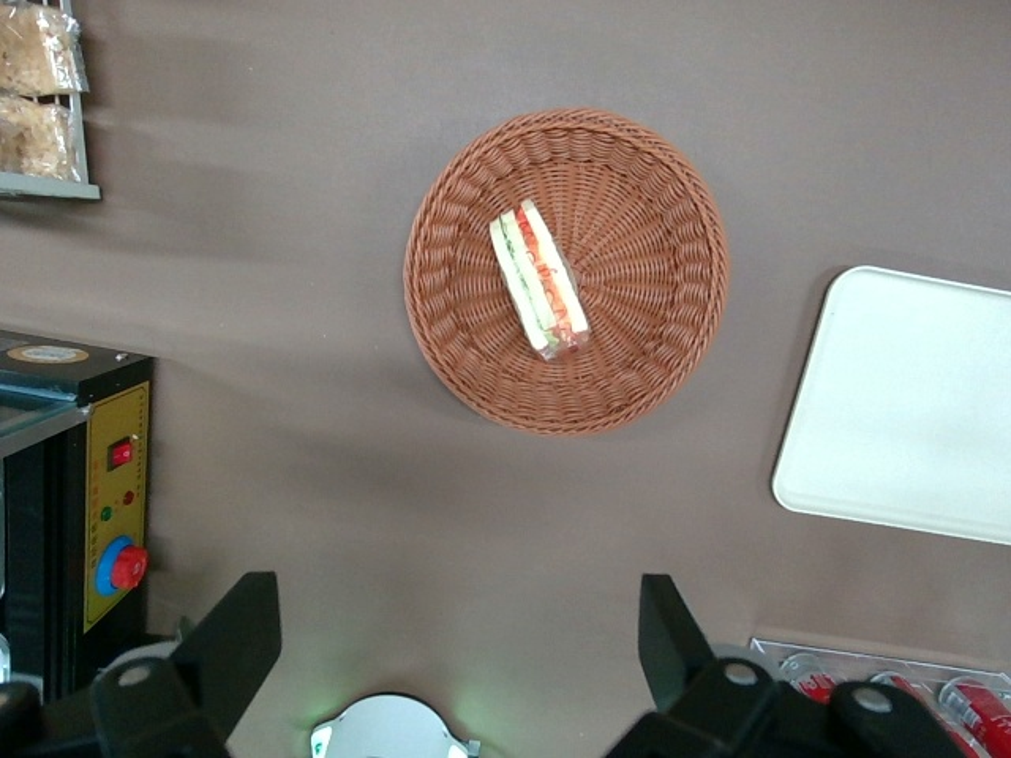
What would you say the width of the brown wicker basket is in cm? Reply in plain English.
29.0 centimeters wide.
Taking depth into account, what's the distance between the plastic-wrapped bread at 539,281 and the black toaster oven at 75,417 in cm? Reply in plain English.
Best guess: 40.6 centimeters.
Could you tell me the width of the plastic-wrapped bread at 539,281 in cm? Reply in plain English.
Maybe 5.5 centimeters.
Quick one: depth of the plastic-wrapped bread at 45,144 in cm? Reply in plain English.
The depth is 53.3 centimeters.
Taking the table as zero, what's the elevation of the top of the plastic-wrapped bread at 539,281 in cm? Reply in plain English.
It reaches 12.8 centimeters.
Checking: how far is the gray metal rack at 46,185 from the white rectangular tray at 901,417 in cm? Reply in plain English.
About 84.3 centimeters.
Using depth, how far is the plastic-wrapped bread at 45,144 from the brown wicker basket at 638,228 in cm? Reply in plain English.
Best guess: 53.5 centimeters.
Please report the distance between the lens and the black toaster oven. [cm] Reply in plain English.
51.1 centimeters.
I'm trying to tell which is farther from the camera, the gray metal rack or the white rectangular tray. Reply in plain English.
The white rectangular tray.
